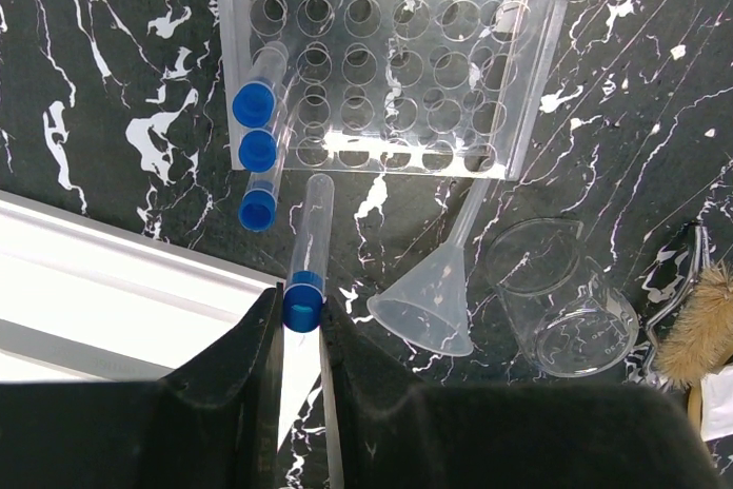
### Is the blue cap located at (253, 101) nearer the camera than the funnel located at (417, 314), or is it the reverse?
The nearer one is the blue cap.

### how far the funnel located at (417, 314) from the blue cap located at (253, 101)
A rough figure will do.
I get 19cm.

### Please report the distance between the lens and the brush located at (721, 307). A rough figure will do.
The brush located at (721, 307) sits about 24cm away.

